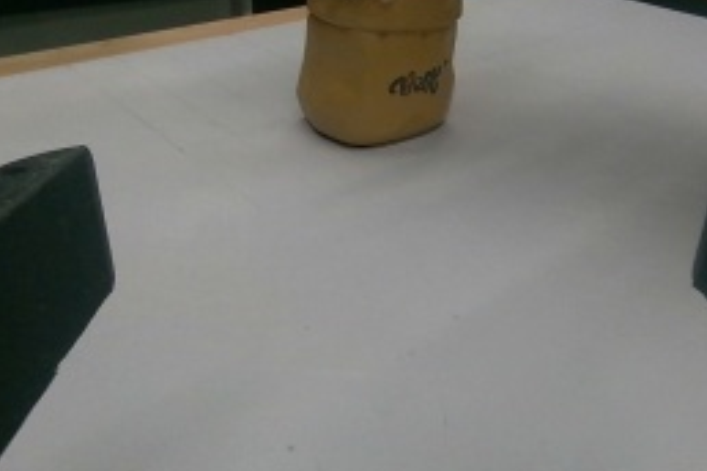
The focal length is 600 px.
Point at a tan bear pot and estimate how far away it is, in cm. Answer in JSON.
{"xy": [374, 88], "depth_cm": 28.6}
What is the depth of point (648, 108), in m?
0.372
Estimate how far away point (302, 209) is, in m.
0.254
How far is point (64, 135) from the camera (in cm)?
30.1
